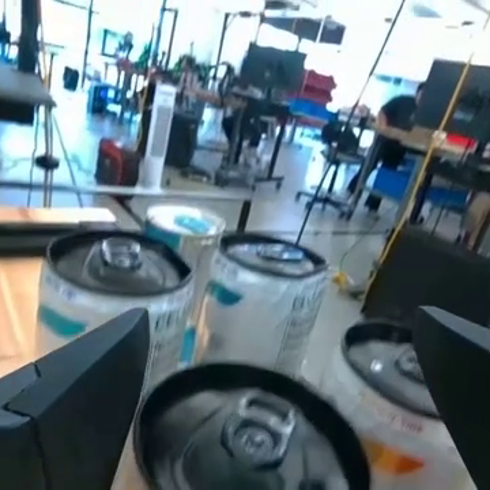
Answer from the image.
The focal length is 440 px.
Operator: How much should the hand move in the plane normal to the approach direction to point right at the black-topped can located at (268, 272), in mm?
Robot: The sideways and vertical offset from the gripper's axis to the black-topped can located at (268, 272) is 1 mm to the left and 24 mm down.
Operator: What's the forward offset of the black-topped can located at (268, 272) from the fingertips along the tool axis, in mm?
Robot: I'd say 84 mm.
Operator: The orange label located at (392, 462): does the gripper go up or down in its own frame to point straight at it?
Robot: For pointing at the orange label located at (392, 462), the required vertical shift in the gripper frame is down.
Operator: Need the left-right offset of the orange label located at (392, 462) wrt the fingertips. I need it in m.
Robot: Roughly 0.03 m to the right for the orange label located at (392, 462).
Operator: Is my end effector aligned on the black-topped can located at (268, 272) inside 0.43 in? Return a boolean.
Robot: False
